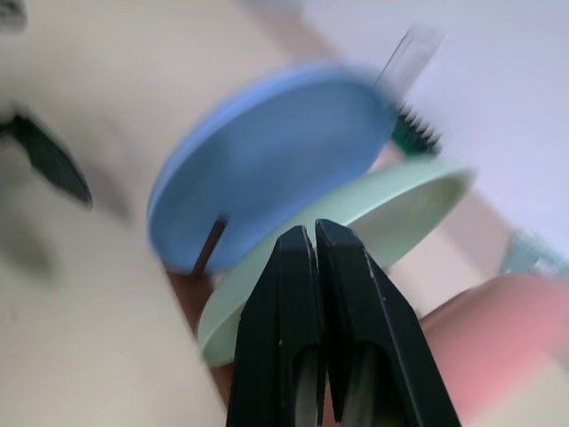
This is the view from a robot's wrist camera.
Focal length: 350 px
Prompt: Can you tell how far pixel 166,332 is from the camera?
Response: 26.3 cm

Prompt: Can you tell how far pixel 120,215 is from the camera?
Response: 30.3 cm

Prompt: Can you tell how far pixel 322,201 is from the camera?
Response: 14.0 cm

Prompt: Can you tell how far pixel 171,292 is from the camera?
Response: 28.3 cm

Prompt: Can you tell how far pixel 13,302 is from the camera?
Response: 23.3 cm

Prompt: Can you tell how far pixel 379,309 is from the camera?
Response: 6.2 cm

